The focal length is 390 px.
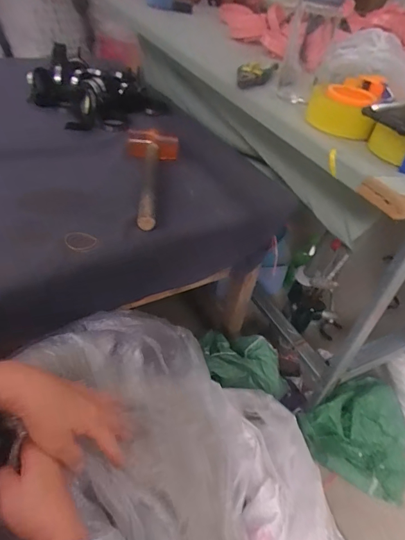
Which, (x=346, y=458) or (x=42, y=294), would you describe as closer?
(x=42, y=294)

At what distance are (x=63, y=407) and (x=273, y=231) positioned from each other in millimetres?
515

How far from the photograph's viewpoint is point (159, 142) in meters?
0.799

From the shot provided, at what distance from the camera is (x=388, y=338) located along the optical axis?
97.2cm

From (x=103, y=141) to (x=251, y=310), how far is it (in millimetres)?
690

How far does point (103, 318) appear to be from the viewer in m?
0.587

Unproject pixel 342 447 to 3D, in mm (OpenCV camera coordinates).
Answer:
(325, 414, 897)

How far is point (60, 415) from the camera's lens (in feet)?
1.193

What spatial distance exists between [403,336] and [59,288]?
2.747 ft

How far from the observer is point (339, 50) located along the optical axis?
28.84 inches

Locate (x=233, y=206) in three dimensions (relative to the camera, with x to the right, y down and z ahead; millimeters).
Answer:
(57, -119, 725)

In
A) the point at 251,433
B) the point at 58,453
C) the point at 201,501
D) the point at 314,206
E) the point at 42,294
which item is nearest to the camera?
the point at 58,453

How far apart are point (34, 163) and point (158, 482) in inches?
21.81

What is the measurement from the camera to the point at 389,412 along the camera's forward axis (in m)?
0.980

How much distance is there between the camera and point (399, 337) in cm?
98.6

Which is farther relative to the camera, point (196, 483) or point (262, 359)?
point (262, 359)

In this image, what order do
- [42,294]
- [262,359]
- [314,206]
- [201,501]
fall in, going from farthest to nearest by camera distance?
[262,359] → [314,206] → [42,294] → [201,501]

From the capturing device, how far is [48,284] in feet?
1.859

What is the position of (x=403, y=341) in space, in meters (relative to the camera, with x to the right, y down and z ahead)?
(0.506, 0.181, 0.979)

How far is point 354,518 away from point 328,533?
12.5cm

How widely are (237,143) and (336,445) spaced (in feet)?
2.501

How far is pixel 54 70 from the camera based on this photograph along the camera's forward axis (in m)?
0.904

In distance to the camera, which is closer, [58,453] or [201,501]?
[58,453]
